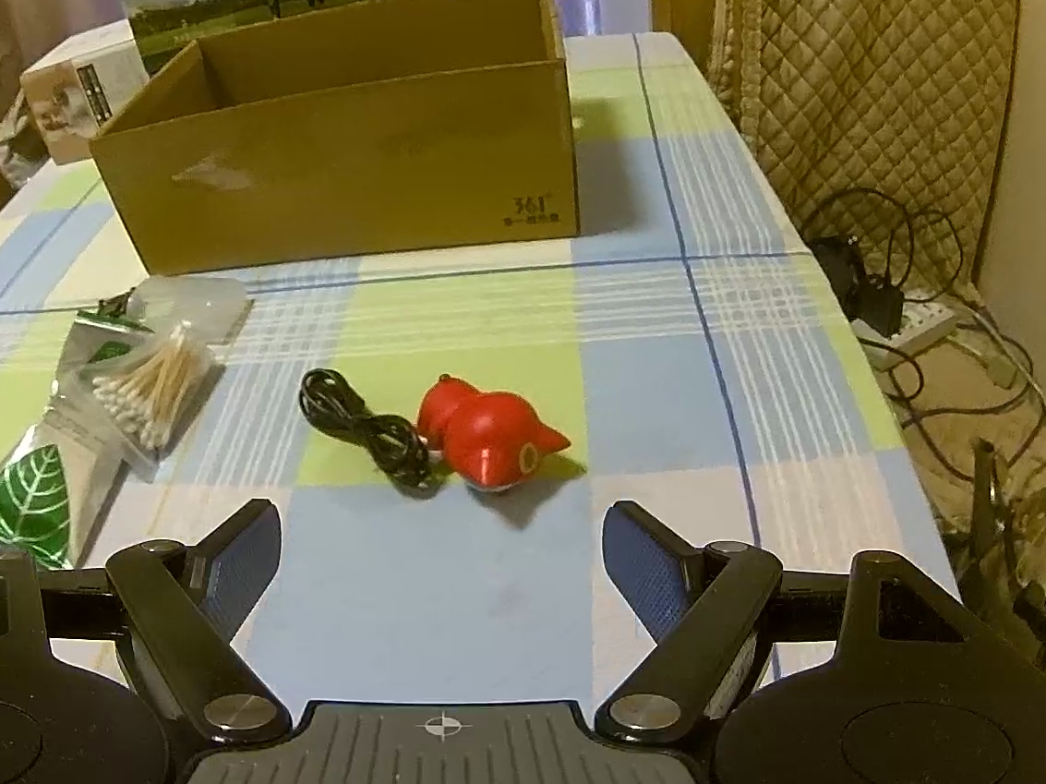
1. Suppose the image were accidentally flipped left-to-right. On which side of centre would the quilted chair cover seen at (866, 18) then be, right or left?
left
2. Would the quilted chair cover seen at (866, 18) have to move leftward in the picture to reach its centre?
yes
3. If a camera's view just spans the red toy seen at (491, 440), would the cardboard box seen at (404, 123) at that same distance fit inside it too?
no
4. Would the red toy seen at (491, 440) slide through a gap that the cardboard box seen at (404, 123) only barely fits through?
yes
